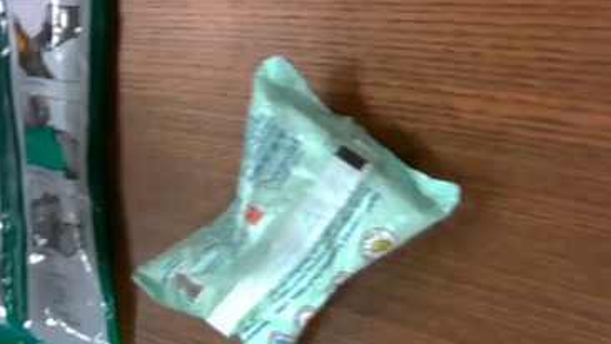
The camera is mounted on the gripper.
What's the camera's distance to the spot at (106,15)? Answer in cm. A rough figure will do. 25
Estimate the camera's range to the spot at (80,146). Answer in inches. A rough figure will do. 10
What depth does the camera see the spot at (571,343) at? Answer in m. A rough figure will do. 0.20
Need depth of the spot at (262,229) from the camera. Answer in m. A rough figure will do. 0.19
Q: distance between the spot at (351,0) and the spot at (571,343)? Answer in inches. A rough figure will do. 6
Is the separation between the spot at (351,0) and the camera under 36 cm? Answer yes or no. Yes.
